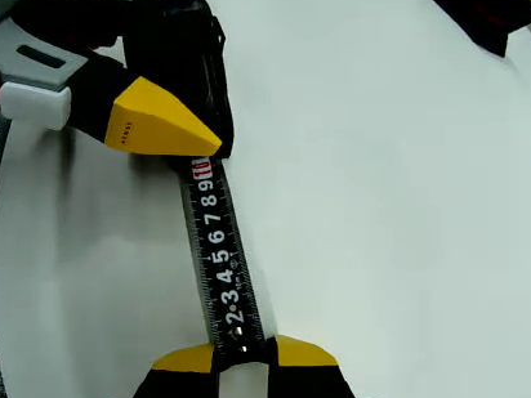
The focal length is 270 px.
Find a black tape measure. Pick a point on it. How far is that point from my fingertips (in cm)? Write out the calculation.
Where the fingertips would meet: pixel (251, 330), depth ≈ 12.5 cm
Black tape measure: pixel (228, 296), depth ≈ 11.1 cm
Ahead = object depth − fingertip depth = 11.1 − 12.5 = -1.4 cm
Right of the fingertips ≈ -1.0 cm
Down from the fingertips ≈ -2.3 cm
Straight-line distance = √(ahead² + right² + down²) = √((-1.4)² + (-1.0)² + (-2.3)²) = 2.9 cm
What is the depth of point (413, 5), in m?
0.229
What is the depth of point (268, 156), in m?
0.161
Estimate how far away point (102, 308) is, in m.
0.135
